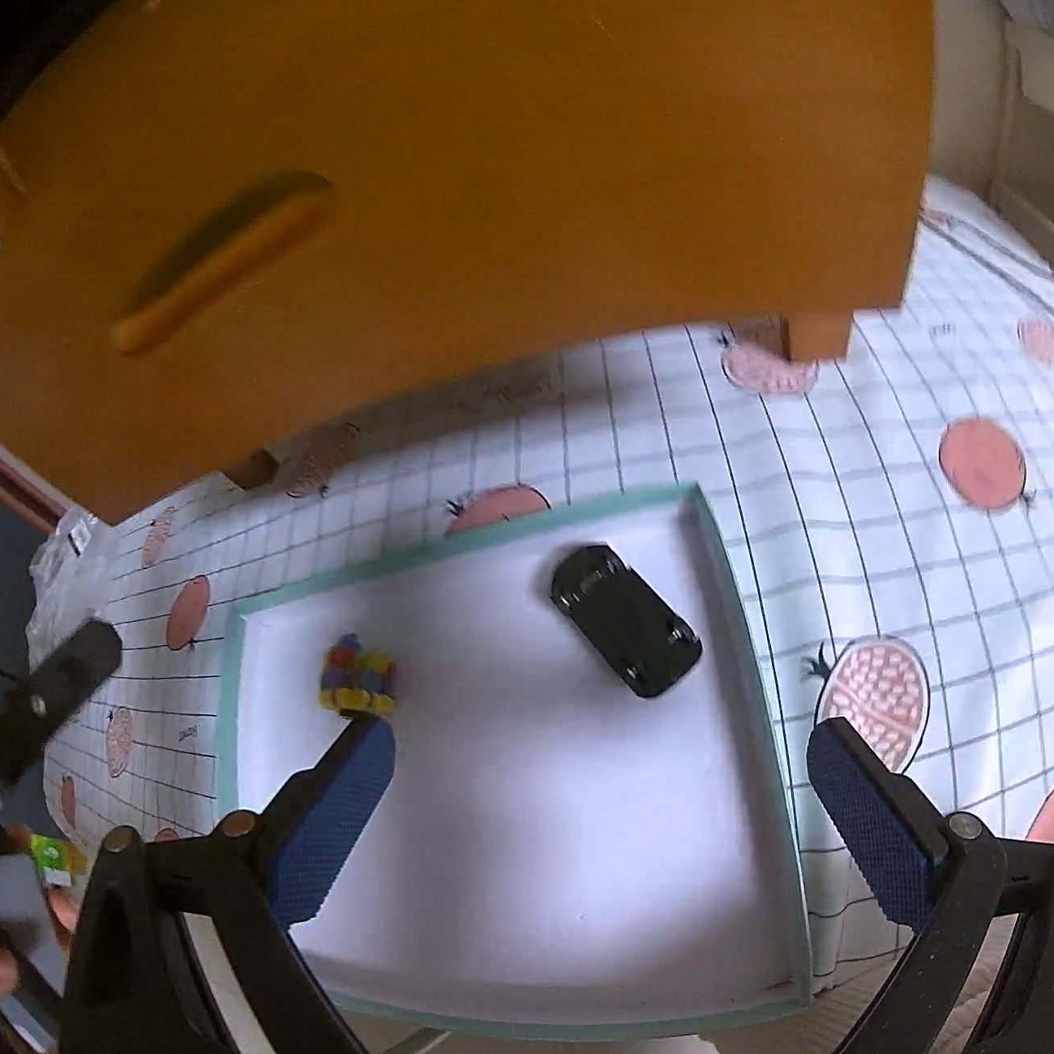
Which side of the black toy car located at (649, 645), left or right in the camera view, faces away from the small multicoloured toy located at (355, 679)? right
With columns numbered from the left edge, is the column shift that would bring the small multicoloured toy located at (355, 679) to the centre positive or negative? positive
